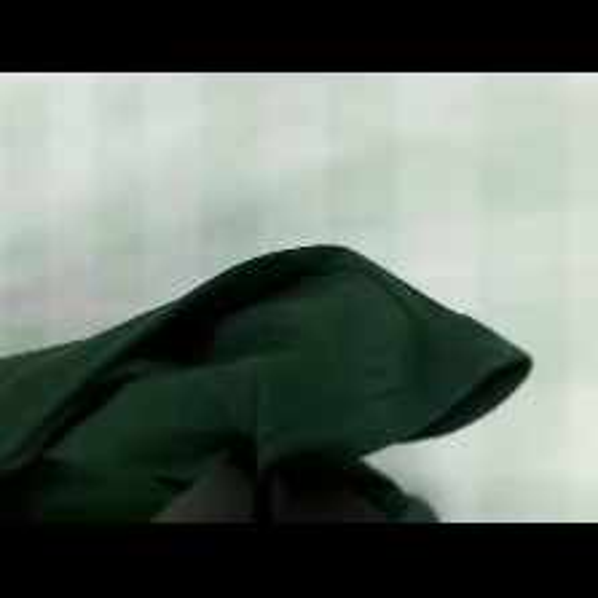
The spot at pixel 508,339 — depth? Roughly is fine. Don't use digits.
thirty-one centimetres
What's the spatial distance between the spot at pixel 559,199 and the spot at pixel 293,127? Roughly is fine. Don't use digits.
fifteen centimetres
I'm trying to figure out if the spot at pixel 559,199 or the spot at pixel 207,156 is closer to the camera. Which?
the spot at pixel 559,199
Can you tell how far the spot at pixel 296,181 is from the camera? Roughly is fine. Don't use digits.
thirty-six centimetres
